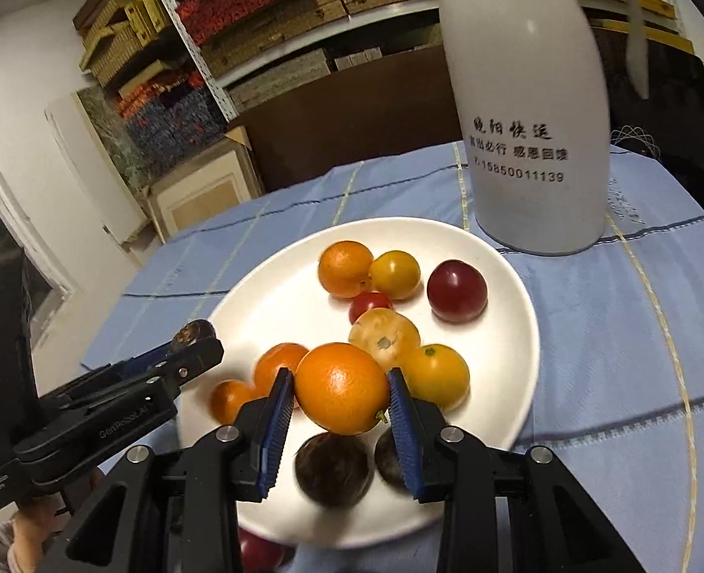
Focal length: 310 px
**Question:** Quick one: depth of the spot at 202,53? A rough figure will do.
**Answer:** Somewhere near 0.78 meters.

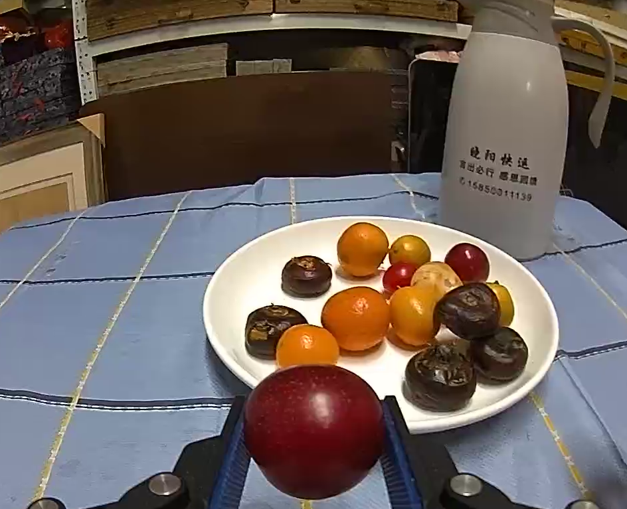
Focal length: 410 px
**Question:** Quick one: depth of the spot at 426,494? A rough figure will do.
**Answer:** Somewhere near 0.07 meters.

